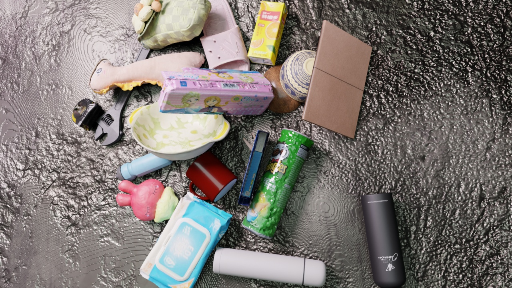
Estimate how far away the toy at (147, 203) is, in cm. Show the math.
Edge pixels: (115, 199), (178, 200)
Real size across the view ~ 13.6 cm
Apparent size = sqrt((178 - 115)**2 + (200 - 199)**2) = 63 px
Focal length ~ 370 px
Depth = focal length * real size / apparent size = 370 * 13.6 / 63 = 79.9 cm
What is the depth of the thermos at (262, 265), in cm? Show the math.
Edge pixels: (213, 259), (325, 274)
Real size across the view ~ 23.0 cm
Apparent size = sqrt((325 - 213)**2 + (274 - 259)**2) = 113 px
Depth = focal length * real size / apparent size = 370 * 23.0 / 113 = 75.3 cm
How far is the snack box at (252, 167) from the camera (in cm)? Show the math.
Edge pixels: (263, 131), (242, 204)
Real size across the view ~ 15.7 cm
Apparent size = sqrt((263 - 242)**2 + (204 - 131)**2) = 76 px
Depth = focal length * real size / apparent size = 370 * 15.7 / 76 = 76.4 cm
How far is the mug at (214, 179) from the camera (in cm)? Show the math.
Edge pixels: (192, 163), (224, 194)
Real size across the view ~ 9.6 cm
Apparent size = sqrt((224 - 192)**2 + (194 - 163)**2) = 45 px
Depth = focal length * real size / apparent size = 370 * 9.6 / 45 = 78.9 cm
